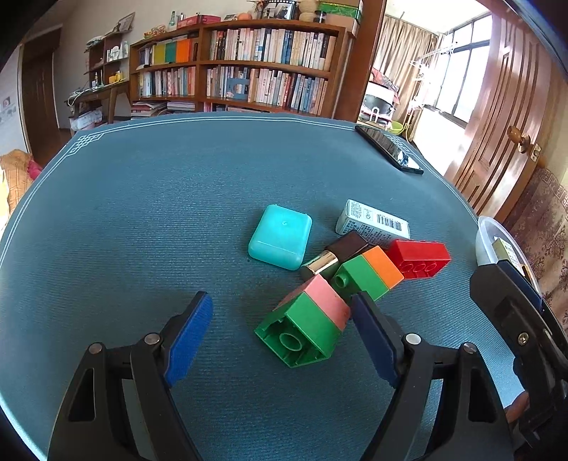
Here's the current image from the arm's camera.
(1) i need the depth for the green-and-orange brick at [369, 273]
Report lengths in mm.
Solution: 129 mm from the camera.
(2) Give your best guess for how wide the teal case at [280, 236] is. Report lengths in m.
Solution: 0.038 m or so.
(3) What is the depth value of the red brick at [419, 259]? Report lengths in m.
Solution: Somewhere near 0.146 m.
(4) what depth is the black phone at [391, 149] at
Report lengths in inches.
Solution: Close to 14.0 in.
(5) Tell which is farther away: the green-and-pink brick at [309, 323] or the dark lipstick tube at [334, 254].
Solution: The dark lipstick tube is deeper.
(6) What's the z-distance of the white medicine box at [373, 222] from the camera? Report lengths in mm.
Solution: Somewhere near 171 mm.
